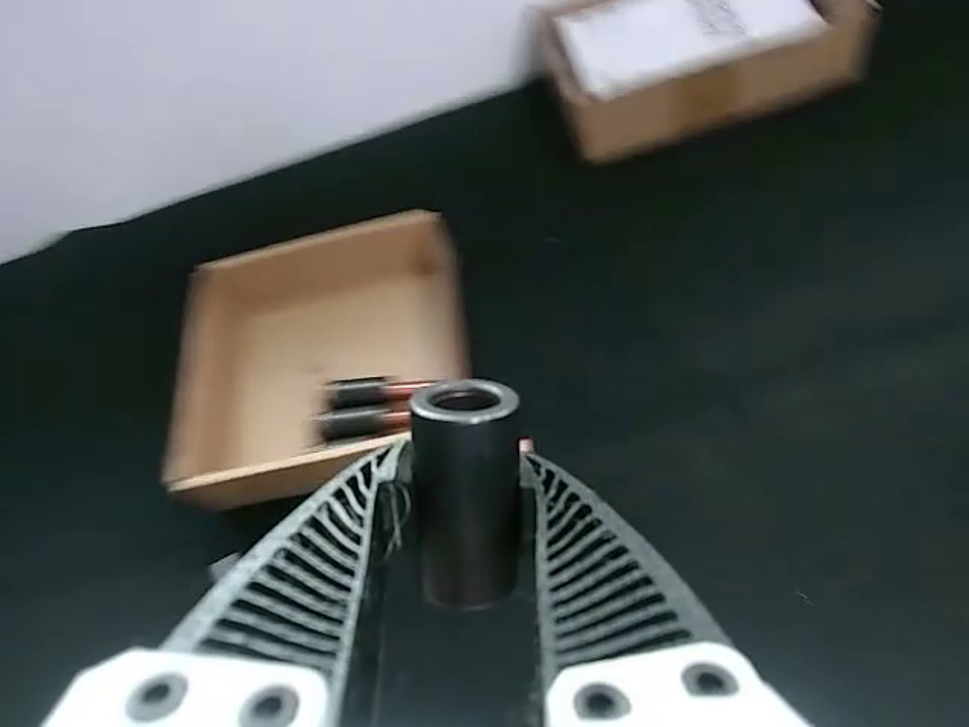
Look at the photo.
Q1. Is the sleeve more than 4 centimetres in width? True or false?
A1. false

Q2. Which has the larger distance to the camera, the sleeve or the cardboard box?
A2. cardboard box

Q3. Can you estimate how long the sleeve is? Measure in centimeters. Digits only.
A3. 4.2

